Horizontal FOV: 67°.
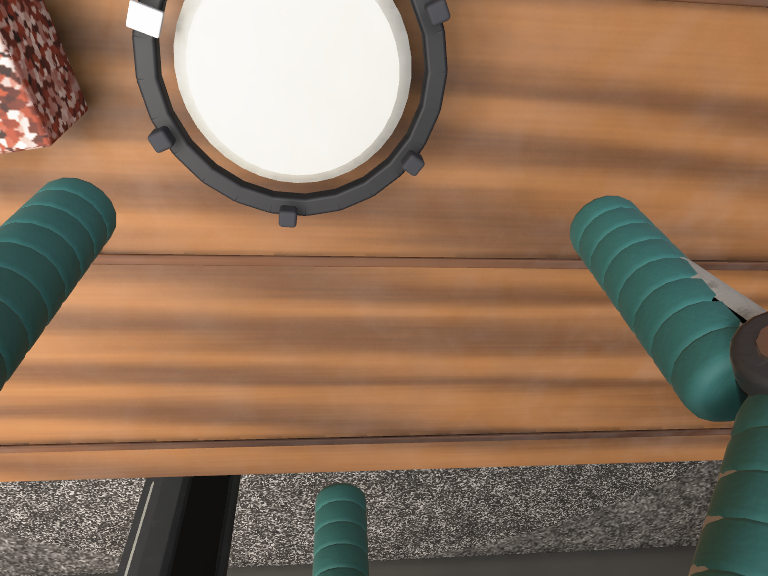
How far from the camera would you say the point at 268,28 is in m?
0.280

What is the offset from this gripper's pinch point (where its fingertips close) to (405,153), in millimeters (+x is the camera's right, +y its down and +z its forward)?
(20, -83, 190)

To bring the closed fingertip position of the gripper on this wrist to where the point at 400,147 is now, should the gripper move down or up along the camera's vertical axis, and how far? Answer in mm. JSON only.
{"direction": "up", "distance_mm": 87}

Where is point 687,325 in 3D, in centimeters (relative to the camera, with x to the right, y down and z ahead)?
(4.2, 0.5, 8.1)

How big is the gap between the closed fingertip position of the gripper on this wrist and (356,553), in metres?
0.057

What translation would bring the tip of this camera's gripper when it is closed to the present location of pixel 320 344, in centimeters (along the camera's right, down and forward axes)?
(-4.1, 3.4, 32.1)

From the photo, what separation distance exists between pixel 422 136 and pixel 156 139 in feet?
0.452

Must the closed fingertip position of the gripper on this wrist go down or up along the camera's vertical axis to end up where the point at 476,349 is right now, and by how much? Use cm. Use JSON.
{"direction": "down", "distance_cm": 4.0}

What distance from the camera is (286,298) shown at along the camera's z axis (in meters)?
0.425

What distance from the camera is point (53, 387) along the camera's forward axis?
1.474 ft

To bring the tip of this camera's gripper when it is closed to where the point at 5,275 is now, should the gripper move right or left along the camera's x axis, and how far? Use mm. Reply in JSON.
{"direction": "left", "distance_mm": 43}

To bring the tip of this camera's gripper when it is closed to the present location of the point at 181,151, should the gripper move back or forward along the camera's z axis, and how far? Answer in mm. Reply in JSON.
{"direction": "forward", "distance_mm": 178}

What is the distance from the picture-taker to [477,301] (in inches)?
17.42

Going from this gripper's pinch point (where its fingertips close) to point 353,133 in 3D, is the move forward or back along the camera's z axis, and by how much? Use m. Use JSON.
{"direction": "forward", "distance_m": 0.182}

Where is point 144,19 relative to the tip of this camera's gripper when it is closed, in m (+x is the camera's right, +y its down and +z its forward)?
(-0.102, -0.133, 0.138)

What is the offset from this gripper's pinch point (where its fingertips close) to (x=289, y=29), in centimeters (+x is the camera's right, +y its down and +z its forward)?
(-3.7, -13.5, 15.2)

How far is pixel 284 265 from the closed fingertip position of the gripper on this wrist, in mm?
284

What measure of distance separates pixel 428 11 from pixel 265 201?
0.429 feet

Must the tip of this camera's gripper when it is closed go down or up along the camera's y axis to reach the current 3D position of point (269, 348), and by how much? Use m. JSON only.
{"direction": "down", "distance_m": 0.037}
